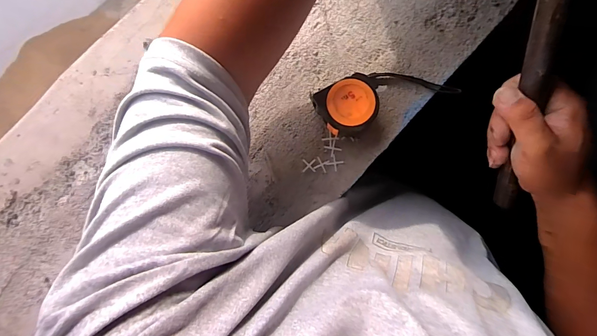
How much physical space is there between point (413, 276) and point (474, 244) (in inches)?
5.72

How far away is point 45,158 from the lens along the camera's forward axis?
0.425 m

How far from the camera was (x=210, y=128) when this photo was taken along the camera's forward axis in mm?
255

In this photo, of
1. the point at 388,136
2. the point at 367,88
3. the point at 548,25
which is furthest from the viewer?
the point at 388,136

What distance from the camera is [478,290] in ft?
1.031

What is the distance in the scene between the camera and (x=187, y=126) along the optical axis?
247mm

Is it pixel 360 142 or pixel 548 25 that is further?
pixel 360 142

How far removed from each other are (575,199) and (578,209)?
0.039 feet

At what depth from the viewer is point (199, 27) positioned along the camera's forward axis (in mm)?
254

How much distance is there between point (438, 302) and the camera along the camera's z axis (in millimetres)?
287

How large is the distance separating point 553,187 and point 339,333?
0.252 m

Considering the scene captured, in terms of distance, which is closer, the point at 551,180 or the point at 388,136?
the point at 551,180

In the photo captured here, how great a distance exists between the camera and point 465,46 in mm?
407

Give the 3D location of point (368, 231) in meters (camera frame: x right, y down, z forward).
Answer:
(0.087, 0.079, 0.398)

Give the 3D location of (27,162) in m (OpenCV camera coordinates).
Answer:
(-0.346, -0.006, 0.423)

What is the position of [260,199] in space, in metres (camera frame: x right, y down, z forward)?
(-0.047, 0.040, 0.402)

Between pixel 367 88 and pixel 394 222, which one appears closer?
pixel 367 88

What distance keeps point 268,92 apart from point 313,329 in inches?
11.26

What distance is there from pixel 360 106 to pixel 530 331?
0.262 meters

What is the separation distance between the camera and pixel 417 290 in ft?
1.022

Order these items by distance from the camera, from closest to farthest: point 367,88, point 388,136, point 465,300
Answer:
1. point 465,300
2. point 367,88
3. point 388,136

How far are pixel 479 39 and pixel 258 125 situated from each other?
30.6 centimetres

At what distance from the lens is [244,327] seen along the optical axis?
0.222 meters
